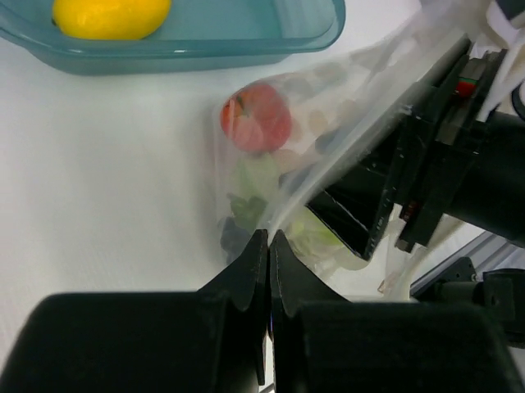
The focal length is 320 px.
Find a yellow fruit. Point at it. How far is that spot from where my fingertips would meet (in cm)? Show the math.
Where the fingertips would meet: pixel (268, 238), depth ~ 14.9 cm
Yellow fruit: pixel (90, 20), depth ~ 26.3 cm
Ahead = object depth - fingertip depth = 26.3 - 14.9 = 11.4 cm
Right of the fingertips ~ -14.7 cm
Down from the fingertips ~ -16.7 cm
Distance = sqrt(ahead**2 + right**2 + down**2) = sqrt(11.4**2 + (-14.7)**2 + (-16.7)**2) = 25.0 cm
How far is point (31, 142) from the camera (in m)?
0.27
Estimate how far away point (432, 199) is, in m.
0.15
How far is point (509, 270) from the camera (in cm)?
38.2
